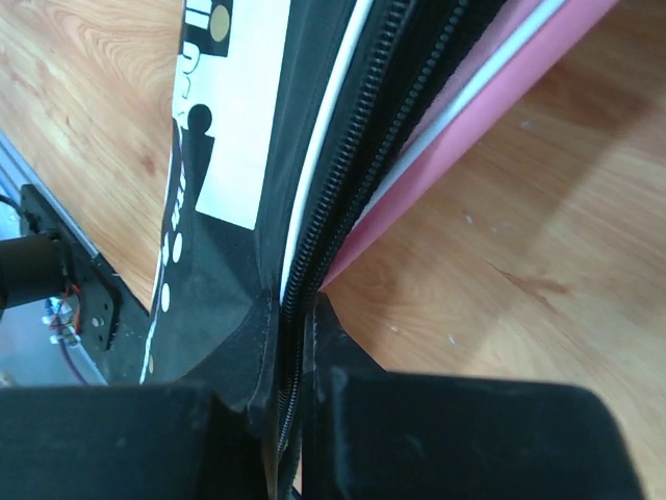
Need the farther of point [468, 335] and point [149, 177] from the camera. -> point [149, 177]
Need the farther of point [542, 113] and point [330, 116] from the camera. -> point [542, 113]
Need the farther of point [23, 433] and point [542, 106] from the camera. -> point [542, 106]
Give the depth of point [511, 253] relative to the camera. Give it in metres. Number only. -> 0.180
